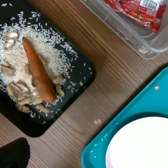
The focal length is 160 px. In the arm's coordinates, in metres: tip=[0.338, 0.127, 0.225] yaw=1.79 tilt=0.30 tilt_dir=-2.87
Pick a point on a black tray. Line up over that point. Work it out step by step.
Black tray: pixel (74, 69)
Spot straight below the gripper: (108, 88)
Error right in the picture ≈ -0.066 m
Error up in the picture ≈ 0.037 m
Picture right, in the arm's axes = (cos(yaw), sin(yaw)) = (cos(1.79), sin(1.79)) = (-0.217, 0.976)
Picture up, in the arm's axes = (-sin(yaw), cos(yaw)) = (-0.976, -0.217)
Move = error right × picture right + error up × picture up = -0.066 × (-0.217, 0.976) + 0.037 × (-0.976, -0.217) = (-0.022, -0.072) m
New position = tip + move = (0.338, 0.127) + (-0.022, -0.072) = (0.316, 0.055) m
Length of the move = √((-0.022)² + (-0.072)²) = 0.075 m
Lined up to begin with (within 0.02 m)? 0.075 ≥ 0.02, so no
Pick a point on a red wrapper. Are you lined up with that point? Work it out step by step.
Red wrapper: pixel (138, 10)
Spot straight below the gripper: (108, 88)
Error right in the picture ≈ 0.051 m
Error up in the picture ≈ 0.140 m
Picture right, in the arm's axes = (cos(yaw), sin(yaw)) = (cos(1.79), sin(1.79)) = (-0.217, 0.976)
Picture up, in the arm's axes = (-sin(yaw), cos(yaw)) = (-0.976, -0.217)
Move = error right × picture right + error up × picture up = 0.051 × (-0.217, 0.976) + 0.140 × (-0.976, -0.217) = (-0.148, 0.019) m
New position = tip + move = (0.338, 0.127) + (-0.148, 0.019) = (0.190, 0.146) m
Length of the move = √((-0.148)² + 0.019²) = 0.149 m
Lined up (within 0.02 m)? 0.149 ≥ 0.02, so no
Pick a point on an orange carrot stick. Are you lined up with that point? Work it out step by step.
Orange carrot stick: pixel (38, 69)
Spot straight below the gripper: (108, 88)
Error right in the picture ≈ -0.129 m
Error up in the picture ≈ 0.037 m
Picture right, in the arm's axes = (cos(yaw), sin(yaw)) = (cos(1.79), sin(1.79)) = (-0.217, 0.976)
Picture up, in the arm's axes = (-sin(yaw), cos(yaw)) = (-0.976, -0.217)
Move = error right × picture right + error up × picture up = -0.129 × (-0.217, 0.976) + 0.037 × (-0.976, -0.217) = (-0.008, -0.134) m
New position = tip + move = (0.338, 0.127) + (-0.008, -0.134) = (0.330, -0.007) m
Length of the move = √((-0.008)² + (-0.134)²) = 0.134 m
Lined up (within 0.02 m)? 0.134 ≥ 0.02, so no
